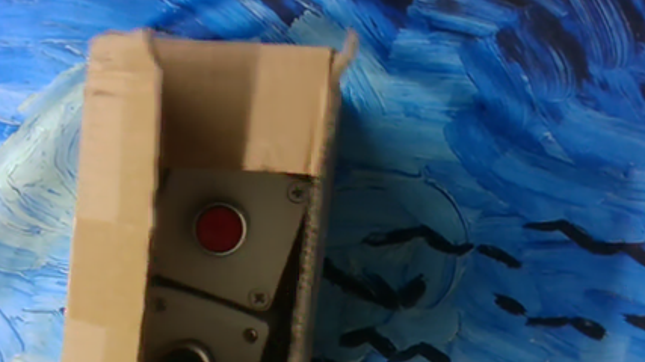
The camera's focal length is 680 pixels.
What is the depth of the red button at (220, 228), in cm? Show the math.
Real size: about 2.5 cm
Edge pixels: (220, 204), (220, 254)
Size in the image = 254 - 204 = 50 px
Distance = focal length * real size / size in the image = 680 * 2.5 / 50 = 34.0 cm
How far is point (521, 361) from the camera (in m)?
0.430
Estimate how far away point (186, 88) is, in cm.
30.4
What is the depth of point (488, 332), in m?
0.430
